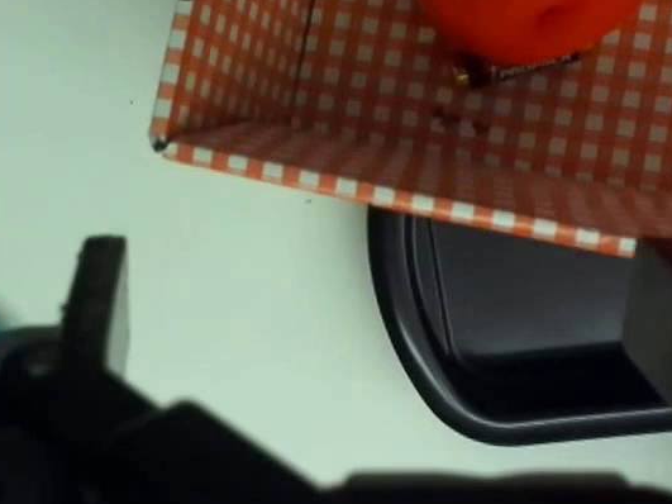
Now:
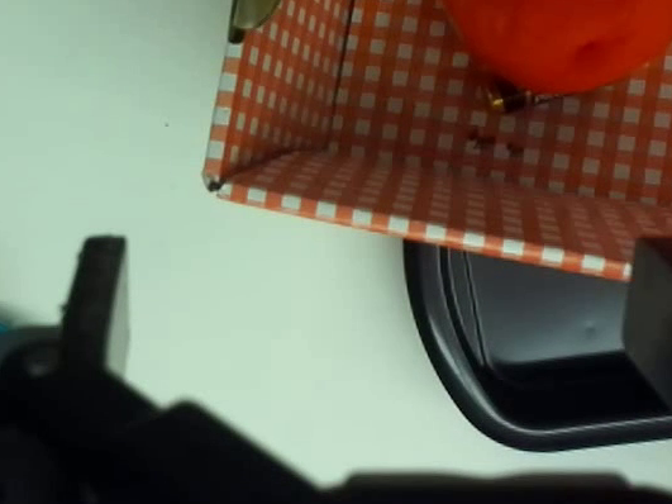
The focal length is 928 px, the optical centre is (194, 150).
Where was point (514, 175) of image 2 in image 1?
[480, 154]
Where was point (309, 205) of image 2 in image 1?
[256, 166]
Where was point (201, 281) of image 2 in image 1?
[164, 263]
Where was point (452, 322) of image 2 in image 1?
[416, 307]
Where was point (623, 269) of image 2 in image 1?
[577, 237]
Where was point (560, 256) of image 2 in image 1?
[510, 220]
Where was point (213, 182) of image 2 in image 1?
[158, 142]
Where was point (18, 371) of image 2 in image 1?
on the gripper
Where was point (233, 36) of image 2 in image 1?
out of view
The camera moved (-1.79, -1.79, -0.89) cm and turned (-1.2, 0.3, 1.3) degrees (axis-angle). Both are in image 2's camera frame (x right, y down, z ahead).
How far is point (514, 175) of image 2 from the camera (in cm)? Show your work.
In image 1: (480, 154)
Lens distortion: small
Without the rotation = (480, 154) rotated by (1.2, -0.3, -1.3) degrees = (475, 128)
Disparity in y = 128 − 175 = -47 px
Pixels from centre = 128 − 150 = -22 px
Depth = (focal length × move down − pixels from centre × move ahead) / disparity = (928 × (-1.79) − (-22) × (-0.89)) / (-47) = (-1661.12 − 19.58) / (-47) = -1680.7 / (-47) = 35.8 cm
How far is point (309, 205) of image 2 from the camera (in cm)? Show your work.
In image 1: (256, 166)
Lens distortion: small
Without the rotation = (256, 166) rotated by (1.2, -0.3, -1.3) degrees = (251, 145)
Disparity in y = 145 − 205 = -60 px
Pixels from centre = 145 − 150 = -5 px
Depth = (focal length × move down − pixels from centre × move ahead) / disparity = (928 × (-1.79) − (-5) × (-0.89)) / (-60) = (-1661.12 − 4.45) / (-60) = -1665.57 / (-60) = 27.8 cm
